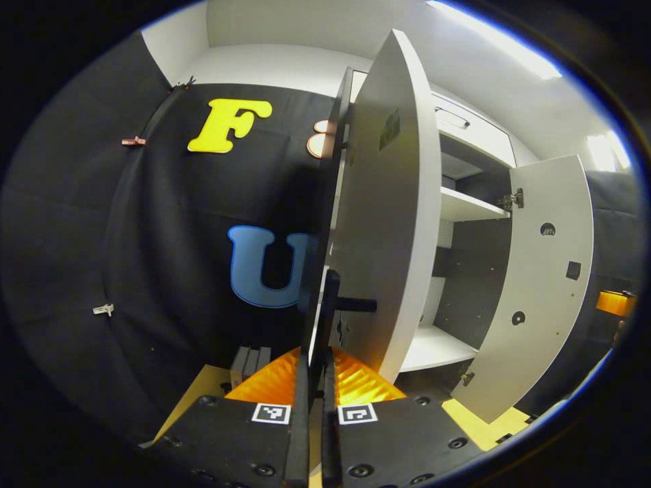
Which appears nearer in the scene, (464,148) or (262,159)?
(464,148)

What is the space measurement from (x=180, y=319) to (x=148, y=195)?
6.39 inches

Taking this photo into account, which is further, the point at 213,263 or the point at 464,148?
the point at 213,263

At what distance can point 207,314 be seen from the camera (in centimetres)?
19.5

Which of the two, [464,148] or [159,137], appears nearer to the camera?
[464,148]

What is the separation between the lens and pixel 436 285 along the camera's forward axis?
8.42 inches

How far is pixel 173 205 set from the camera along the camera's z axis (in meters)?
0.185

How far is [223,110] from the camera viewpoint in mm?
192

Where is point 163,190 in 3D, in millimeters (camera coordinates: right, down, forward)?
(-174, -67, 181)

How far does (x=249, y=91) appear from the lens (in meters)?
0.201

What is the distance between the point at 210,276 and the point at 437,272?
0.239 metres

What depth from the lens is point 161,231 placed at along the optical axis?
183 mm

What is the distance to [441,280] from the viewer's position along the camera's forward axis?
21.4 centimetres

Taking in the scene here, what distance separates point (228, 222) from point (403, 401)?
0.211 m

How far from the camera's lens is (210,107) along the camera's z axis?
188mm

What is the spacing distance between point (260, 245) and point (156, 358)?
235 millimetres

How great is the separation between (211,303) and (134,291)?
0.109 meters

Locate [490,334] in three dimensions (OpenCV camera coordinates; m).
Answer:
(0.136, 0.082, 0.124)

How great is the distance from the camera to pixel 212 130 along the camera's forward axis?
0.190 m

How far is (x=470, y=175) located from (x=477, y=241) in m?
0.081

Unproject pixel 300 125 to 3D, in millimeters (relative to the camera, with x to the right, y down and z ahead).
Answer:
(-28, -160, 219)
